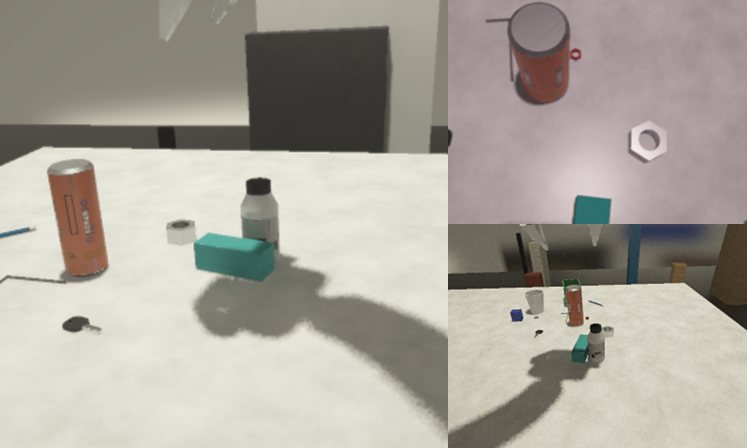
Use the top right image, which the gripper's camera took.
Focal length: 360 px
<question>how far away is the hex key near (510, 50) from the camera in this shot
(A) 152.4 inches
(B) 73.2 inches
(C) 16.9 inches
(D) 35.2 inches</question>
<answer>(C)</answer>
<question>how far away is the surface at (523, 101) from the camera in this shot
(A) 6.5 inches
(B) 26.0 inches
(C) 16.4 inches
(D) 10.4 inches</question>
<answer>(C)</answer>
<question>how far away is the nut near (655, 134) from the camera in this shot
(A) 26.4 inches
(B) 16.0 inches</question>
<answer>(B)</answer>
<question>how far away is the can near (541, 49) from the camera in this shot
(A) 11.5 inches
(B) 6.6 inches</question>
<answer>(A)</answer>
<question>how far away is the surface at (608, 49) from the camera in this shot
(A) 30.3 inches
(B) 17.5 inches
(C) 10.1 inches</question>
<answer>(B)</answer>
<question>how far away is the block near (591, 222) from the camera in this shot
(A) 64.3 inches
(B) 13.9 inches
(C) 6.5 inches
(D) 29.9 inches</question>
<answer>(B)</answer>
